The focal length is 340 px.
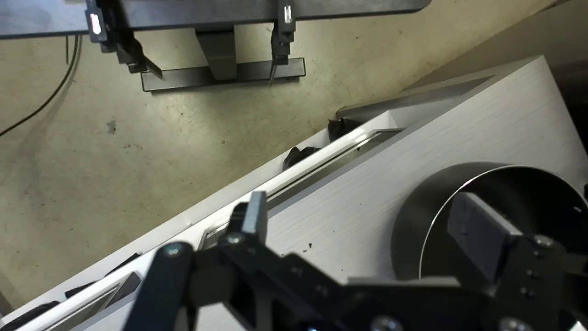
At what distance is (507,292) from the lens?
85 millimetres

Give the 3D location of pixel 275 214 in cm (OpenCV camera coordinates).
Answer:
(-2.6, 6.8, 48.1)

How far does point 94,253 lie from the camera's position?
4.605 ft

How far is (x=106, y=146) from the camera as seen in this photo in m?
1.370

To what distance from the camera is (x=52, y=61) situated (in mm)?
1308

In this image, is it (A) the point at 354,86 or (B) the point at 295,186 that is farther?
(A) the point at 354,86

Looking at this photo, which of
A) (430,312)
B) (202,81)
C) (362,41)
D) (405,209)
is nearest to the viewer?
(430,312)

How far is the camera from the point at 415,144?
50.1cm

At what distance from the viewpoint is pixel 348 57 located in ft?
4.835

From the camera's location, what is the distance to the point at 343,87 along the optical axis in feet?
4.861

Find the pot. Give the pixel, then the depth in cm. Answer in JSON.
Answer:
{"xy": [414, 220], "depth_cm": 43.2}

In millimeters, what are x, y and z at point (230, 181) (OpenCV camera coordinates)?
(-276, 65, 1452)

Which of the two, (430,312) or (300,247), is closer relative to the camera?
(430,312)

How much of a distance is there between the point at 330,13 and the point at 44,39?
53.80 inches

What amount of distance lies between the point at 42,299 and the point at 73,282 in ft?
0.409

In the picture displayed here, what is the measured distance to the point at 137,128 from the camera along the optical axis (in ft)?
4.528

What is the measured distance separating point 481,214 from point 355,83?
141.7 centimetres

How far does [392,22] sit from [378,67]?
20.4cm
